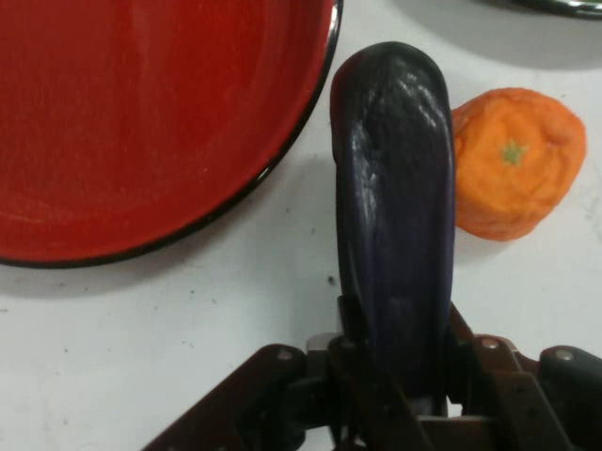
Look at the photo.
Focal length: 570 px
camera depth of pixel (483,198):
209 millimeters
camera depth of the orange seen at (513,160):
208 millimeters
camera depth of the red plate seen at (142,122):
265 millimeters
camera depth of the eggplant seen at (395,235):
151 millimeters
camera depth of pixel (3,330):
268 millimeters
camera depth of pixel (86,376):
266 millimeters
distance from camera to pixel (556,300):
258 millimeters
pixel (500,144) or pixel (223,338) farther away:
pixel (223,338)
